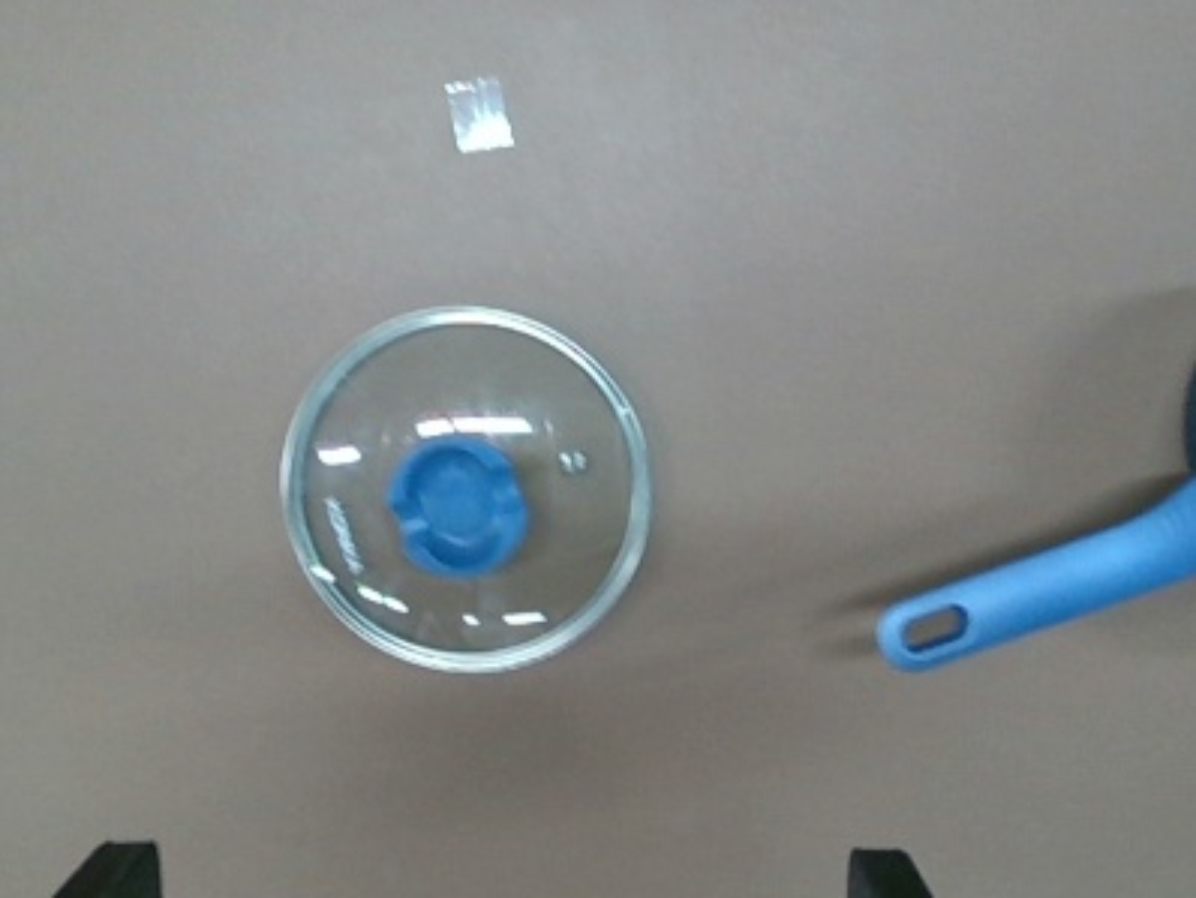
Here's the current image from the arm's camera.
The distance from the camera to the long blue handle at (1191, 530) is 46.4 centimeters.
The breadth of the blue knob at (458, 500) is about 5.4 centimeters.
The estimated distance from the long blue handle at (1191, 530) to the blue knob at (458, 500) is 29.8 centimeters.
